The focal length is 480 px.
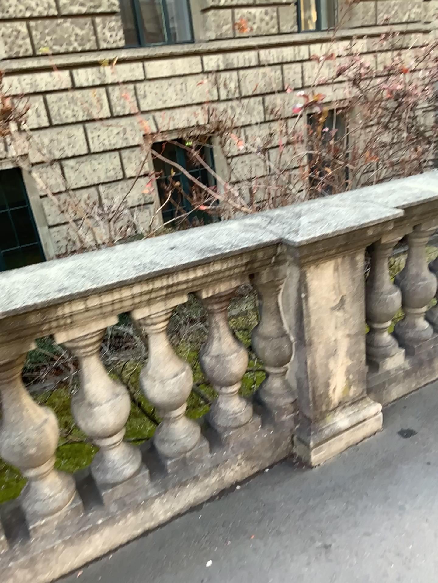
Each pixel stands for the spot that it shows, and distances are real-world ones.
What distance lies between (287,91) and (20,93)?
174cm

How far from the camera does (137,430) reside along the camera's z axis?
216 centimetres

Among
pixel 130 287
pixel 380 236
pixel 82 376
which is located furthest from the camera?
pixel 380 236

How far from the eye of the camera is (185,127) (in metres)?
2.38

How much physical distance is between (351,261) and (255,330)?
0.48m

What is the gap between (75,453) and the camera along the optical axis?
2.11 metres

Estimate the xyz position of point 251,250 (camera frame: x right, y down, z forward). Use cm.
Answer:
(11, -12, 162)

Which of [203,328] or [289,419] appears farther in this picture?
[203,328]

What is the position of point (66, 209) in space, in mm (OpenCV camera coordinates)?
(-688, -343, 2186)

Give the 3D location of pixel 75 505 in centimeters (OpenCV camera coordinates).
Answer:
(-50, 78, 169)

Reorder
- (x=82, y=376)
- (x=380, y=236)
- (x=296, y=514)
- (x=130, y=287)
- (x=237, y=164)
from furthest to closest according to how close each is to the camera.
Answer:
(x=237, y=164), (x=380, y=236), (x=296, y=514), (x=82, y=376), (x=130, y=287)

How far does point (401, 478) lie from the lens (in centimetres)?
197

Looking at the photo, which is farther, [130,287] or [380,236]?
[380,236]

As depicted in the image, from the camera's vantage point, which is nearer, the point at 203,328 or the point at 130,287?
the point at 130,287

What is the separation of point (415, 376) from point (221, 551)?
1366 millimetres

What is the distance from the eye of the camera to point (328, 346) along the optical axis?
6.56 feet

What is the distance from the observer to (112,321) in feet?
5.17

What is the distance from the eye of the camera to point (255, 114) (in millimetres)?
2971

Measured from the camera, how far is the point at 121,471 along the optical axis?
1758 millimetres

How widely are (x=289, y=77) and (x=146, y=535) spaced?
9.26ft

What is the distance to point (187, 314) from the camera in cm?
260

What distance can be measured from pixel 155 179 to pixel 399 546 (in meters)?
1.84

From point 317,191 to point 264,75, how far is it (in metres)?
1.29
